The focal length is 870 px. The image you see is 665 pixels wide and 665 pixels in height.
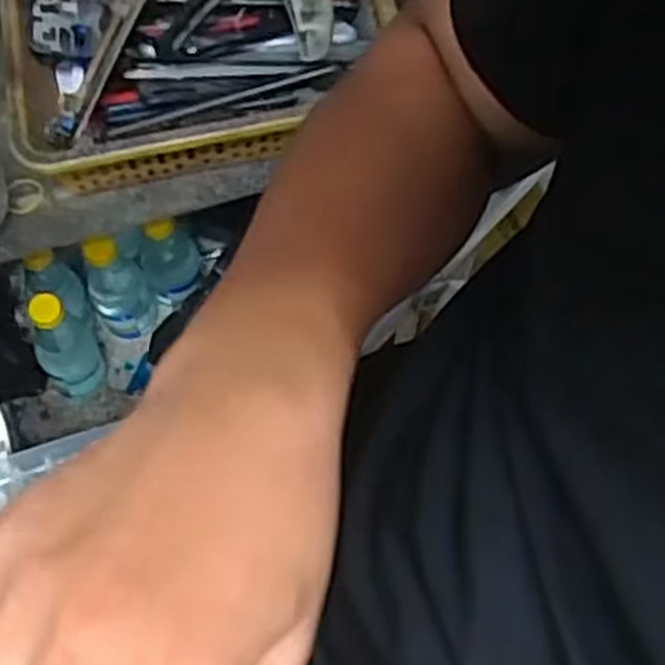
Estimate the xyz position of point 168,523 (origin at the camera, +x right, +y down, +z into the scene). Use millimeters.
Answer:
(-43, 49, 221)

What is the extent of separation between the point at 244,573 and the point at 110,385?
78.6 centimetres

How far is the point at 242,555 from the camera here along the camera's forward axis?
0.724ft

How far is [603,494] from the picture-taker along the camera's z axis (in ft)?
0.912

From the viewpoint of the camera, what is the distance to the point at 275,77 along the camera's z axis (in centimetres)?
54.9

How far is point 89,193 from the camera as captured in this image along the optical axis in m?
0.603

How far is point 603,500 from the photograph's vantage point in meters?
0.279

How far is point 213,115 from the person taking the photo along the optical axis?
0.543 m

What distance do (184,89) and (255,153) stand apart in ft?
0.245

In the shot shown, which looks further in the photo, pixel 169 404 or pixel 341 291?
pixel 341 291

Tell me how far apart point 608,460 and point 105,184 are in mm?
422

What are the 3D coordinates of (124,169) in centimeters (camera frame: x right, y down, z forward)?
(-13.8, -10.7, 57.4)

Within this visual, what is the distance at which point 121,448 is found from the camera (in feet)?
0.797

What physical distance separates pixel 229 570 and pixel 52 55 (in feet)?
1.558

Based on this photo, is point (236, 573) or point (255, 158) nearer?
point (236, 573)

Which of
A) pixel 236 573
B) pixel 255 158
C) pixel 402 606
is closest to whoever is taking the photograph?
pixel 236 573

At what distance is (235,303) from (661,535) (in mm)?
147

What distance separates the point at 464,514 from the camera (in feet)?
1.023

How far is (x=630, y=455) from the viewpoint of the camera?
10.73 inches

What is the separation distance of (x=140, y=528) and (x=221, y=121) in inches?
14.66

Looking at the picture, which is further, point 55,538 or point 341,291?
point 341,291

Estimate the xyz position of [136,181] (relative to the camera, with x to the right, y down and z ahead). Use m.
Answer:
(-0.135, -0.103, 0.596)

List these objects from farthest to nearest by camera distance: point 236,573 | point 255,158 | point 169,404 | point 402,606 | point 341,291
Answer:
point 255,158 → point 402,606 → point 341,291 → point 169,404 → point 236,573
